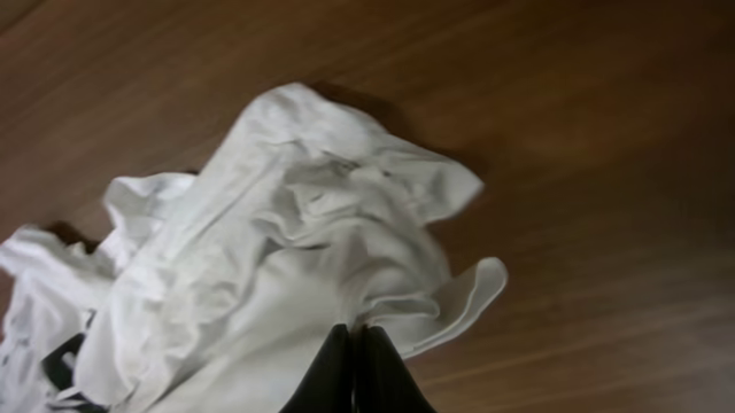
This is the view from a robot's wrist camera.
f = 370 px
Question: Is the spot at pixel x=605, y=317 more in the foreground than the spot at pixel x=117, y=258? Answer yes or no.
Answer: Yes

Question: Checking: how far is the bunched shirt located at x=288, y=242 from my camera right now in centimeters? Round it. Tell me briefly.
Answer: Depth: 29cm.

Question: Which is farther away in this picture, the spot at pixel x=78, y=80 or the spot at pixel x=323, y=69? Tell me briefly.
Answer: That's the spot at pixel x=78, y=80.

Question: What is the Euclidean distance between the bunched shirt located at x=288, y=242 and the spot at pixel x=117, y=258 in centimeters? Round it. Tell me briefly.
Answer: They're about 18cm apart.

Question: How far does the camera sit from the spot at pixel x=708, y=188 in centimeters? Round it. Tell me briefly.
Answer: The spot at pixel x=708, y=188 sits about 24cm away.

